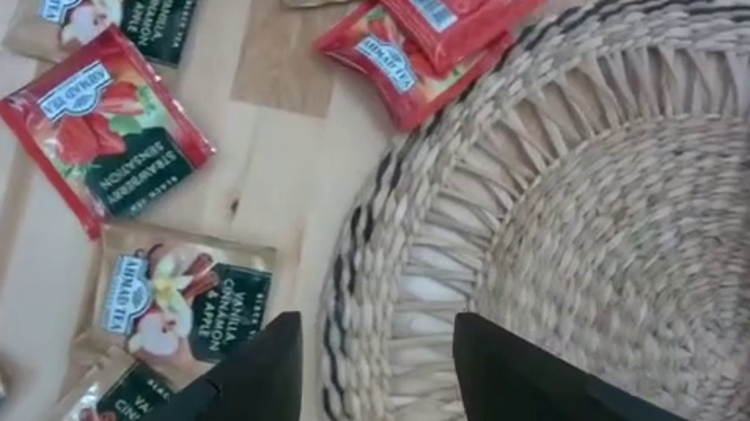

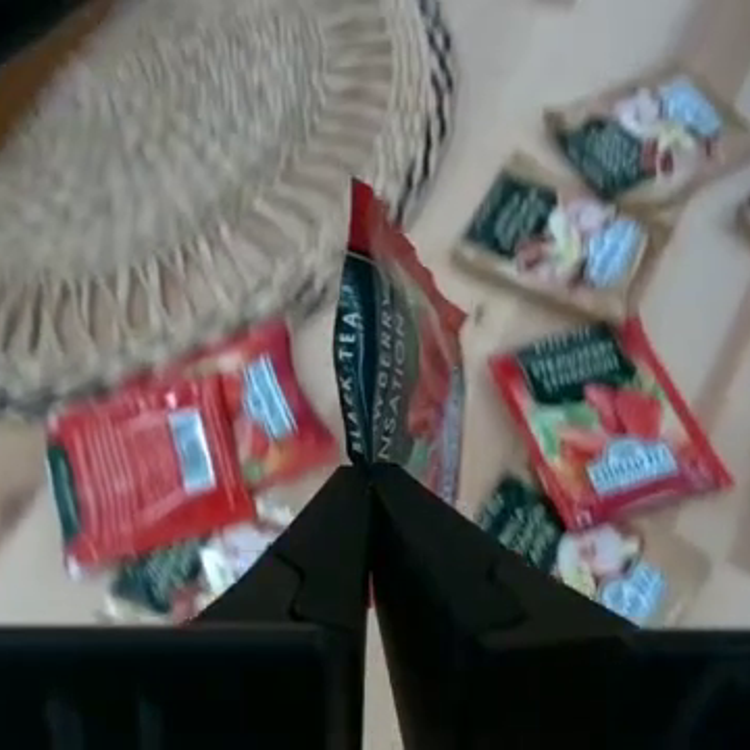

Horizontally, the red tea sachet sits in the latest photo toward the right.
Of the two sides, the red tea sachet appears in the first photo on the left.
